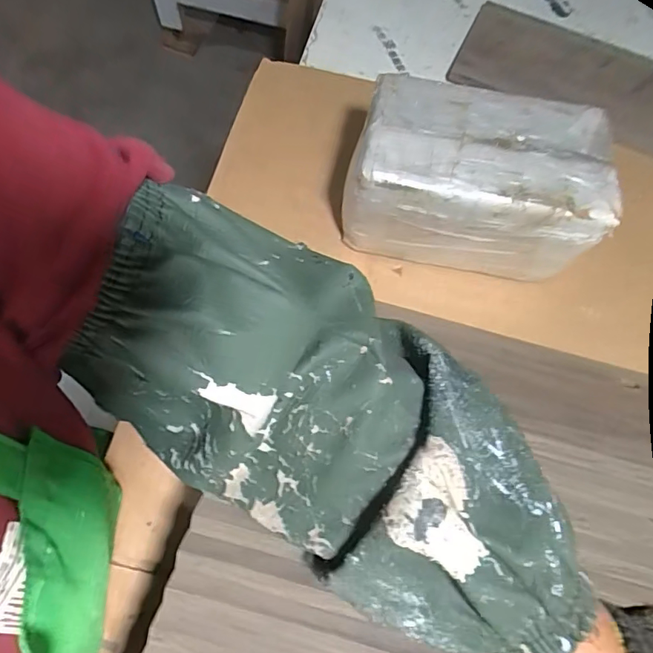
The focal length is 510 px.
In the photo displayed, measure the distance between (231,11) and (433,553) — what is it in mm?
1842

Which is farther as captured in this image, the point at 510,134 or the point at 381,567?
the point at 510,134

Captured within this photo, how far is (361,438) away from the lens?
23.4cm

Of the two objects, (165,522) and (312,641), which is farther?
(165,522)

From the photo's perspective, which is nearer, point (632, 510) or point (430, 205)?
point (632, 510)

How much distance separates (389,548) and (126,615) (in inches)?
9.34

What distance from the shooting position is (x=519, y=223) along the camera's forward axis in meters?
0.39

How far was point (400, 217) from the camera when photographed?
0.41 meters

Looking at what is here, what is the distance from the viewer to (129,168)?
19.8cm

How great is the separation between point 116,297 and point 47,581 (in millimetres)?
108

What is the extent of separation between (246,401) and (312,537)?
0.09m

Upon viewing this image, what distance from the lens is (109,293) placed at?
182 millimetres

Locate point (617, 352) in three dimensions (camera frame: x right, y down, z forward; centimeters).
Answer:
(26.8, 2.4, 46.8)

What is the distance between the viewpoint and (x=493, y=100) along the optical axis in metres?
0.41

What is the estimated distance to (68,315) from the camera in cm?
18.1

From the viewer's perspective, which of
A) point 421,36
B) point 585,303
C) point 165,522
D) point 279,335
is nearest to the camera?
point 279,335

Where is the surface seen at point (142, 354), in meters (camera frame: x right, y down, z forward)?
(-0.069, 0.010, 0.189)

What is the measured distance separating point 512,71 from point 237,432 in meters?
0.54

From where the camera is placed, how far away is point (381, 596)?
0.23 m

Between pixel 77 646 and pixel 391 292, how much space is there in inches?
13.65

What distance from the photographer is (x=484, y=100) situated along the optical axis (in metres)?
0.41

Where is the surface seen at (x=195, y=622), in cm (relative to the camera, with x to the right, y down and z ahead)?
(-6.8, 15.3, 26.3)

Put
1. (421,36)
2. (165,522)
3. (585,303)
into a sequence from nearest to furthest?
(165,522), (585,303), (421,36)
